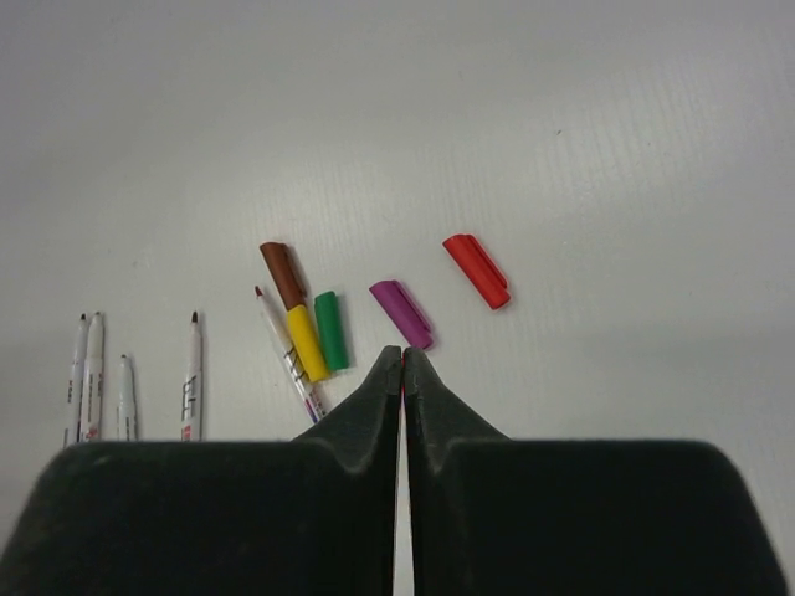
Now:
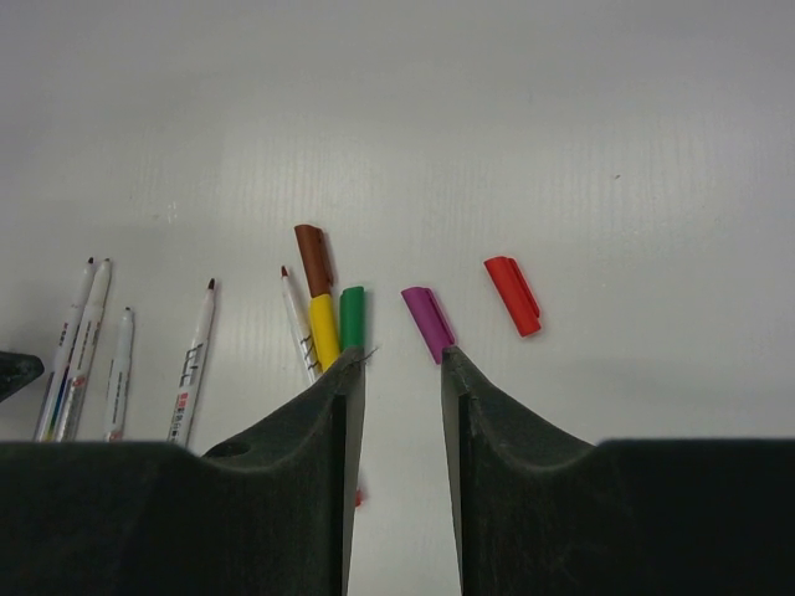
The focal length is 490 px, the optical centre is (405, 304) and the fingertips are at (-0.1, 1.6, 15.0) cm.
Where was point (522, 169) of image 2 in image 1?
[465, 145]
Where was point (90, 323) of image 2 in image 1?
[91, 376]
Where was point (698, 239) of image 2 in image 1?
[651, 177]
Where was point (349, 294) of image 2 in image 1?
[321, 301]
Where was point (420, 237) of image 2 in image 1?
[379, 232]
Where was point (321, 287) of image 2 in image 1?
[294, 299]
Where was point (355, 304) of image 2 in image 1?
[329, 310]
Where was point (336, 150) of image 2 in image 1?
[286, 165]
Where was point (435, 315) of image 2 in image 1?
[406, 305]
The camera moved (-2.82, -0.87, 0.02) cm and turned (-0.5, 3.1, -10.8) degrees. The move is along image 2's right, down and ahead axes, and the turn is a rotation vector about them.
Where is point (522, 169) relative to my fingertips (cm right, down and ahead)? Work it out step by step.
Same point in image 1: (465, 145)
Lens distortion: small
With the camera's turn undone = (465, 145) rotated by (0.5, -3.1, 10.8) degrees = (467, 153)
Shift in x = 467 − 522 = -55 px
Pixels from centre = 467 − 405 = 62 px
Depth = (focal length × move right − pixels from centre × move ahead) / shift = (490 × (-2.82) − 62 × 0.02) / (-55) = (-1381.8 − 1.24) / (-55) = -1383.04 / (-55) = 25.1 cm
Right of the camera = (x − centre x) × depth / focal length = (522 − 405) × 25.1 / 490 = 6.0 cm
Down from the camera = (y − centre y) × depth / focal length = (169 − 304) × 25.1 / 490 = -6.9 cm
From the fingertips = (right, down, depth) − fingertips = (6.0, -6.9, 25.1) − (-0.1, 1.6, 15.0) = (6.1, -8.5, 10.1) cm
Is that point where the fingertips would close? no
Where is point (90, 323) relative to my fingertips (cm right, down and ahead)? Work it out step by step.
Same point in image 1: (91, 376)
Lens distortion: small
With the camera's turn undone = (91, 376) rotated by (0.5, -3.1, 10.8) degrees = (45, 309)
Shift in x = 45 − 90 = -45 px
Pixels from centre = 45 − 405 = -360 px
Depth = (focal length × move right − pixels from centre × move ahead) / shift = (490 × (-2.82) − (-360) × 0.02) / (-45) = (-1381.8 − (-7.2)) / (-45) = -1374.6 / (-45) = 30.5 cm
Right of the camera ≈ -20.0 cm
Down from the camera ≈ 1.2 cm
From the fingertips = (right, down, depth) − fingertips = (-20.0, 1.2, 30.5) − (-0.1, 1.6, 15.0) = (-19.9, -0.4, 15.5) cm
Is that point where the fingertips would close? no
